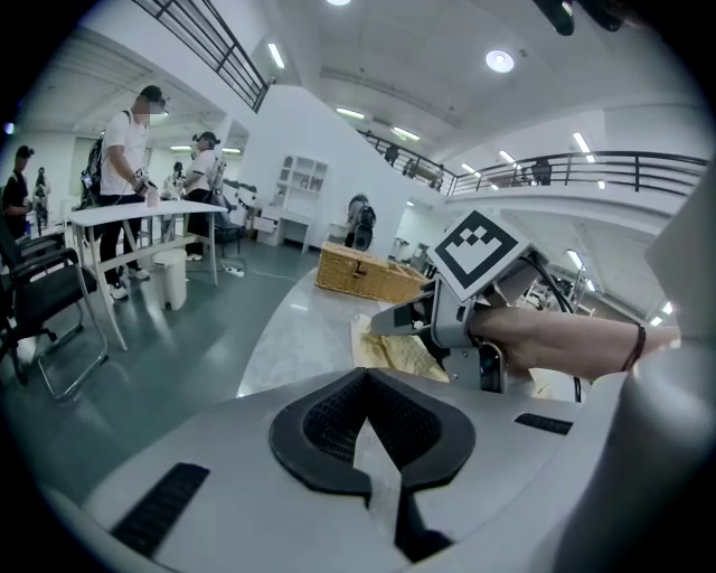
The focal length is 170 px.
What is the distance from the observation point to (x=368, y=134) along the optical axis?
426.0 cm

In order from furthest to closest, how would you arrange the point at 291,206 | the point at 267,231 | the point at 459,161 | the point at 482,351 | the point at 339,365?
the point at 459,161, the point at 291,206, the point at 267,231, the point at 339,365, the point at 482,351

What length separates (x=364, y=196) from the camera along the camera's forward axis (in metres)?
3.506

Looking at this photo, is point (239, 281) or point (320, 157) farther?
point (320, 157)

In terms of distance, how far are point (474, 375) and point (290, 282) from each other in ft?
7.081

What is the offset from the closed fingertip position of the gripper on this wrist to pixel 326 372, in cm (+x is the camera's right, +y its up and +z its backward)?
(-5.6, -6.0, -9.3)

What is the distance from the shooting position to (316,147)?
9.575ft

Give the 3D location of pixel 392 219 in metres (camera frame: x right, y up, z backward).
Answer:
(0.675, 1.529, -3.809)

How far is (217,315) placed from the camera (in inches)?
42.50

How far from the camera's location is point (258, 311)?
4.368 feet

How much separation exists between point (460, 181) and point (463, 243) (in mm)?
6453

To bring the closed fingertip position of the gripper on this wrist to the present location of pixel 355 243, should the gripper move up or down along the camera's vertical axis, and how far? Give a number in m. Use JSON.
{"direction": "up", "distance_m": 0.772}

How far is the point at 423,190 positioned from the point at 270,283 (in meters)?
5.450

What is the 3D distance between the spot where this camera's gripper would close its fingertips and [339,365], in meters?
0.131

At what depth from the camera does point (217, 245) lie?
7.149 feet

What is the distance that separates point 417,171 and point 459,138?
275.7 cm

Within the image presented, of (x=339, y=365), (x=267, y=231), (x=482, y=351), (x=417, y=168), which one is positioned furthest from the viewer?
(x=417, y=168)

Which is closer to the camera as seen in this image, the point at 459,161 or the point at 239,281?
the point at 239,281

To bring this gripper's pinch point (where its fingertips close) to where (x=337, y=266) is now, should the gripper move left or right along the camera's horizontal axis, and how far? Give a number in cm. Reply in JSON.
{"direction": "left", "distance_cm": 7.1}

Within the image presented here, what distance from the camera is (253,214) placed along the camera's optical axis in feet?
9.132

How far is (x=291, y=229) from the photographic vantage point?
362.6 cm

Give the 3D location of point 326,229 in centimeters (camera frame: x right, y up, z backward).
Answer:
(-83.3, 122.5, -363.1)

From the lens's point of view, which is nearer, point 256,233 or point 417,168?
point 256,233

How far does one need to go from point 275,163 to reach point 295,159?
0.478m

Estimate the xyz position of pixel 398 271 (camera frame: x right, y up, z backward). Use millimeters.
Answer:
(111, 42, -521)

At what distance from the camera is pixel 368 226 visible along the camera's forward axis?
2.922 metres

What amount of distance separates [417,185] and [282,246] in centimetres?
458.3
